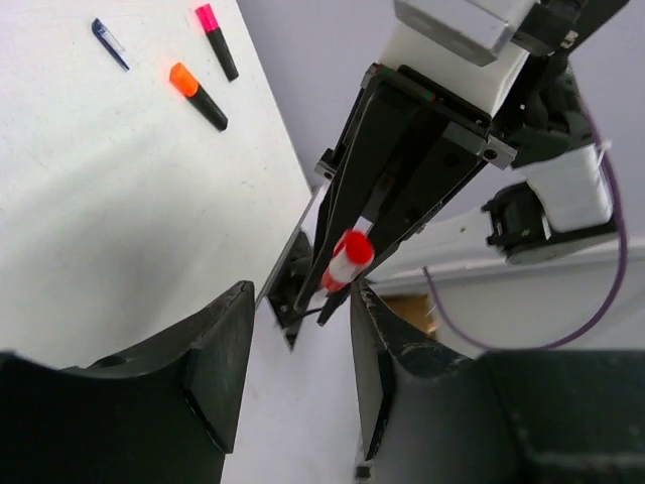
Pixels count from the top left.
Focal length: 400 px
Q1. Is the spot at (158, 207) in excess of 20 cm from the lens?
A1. yes

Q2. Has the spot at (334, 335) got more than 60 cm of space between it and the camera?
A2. yes

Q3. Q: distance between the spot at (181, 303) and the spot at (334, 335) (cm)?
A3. 47.1 cm

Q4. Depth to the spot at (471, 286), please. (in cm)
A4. 100.7 cm

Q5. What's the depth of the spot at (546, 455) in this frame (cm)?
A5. 3.3 cm

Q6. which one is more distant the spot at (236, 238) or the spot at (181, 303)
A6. the spot at (236, 238)

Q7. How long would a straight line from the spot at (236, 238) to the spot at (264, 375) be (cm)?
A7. 20.0 cm

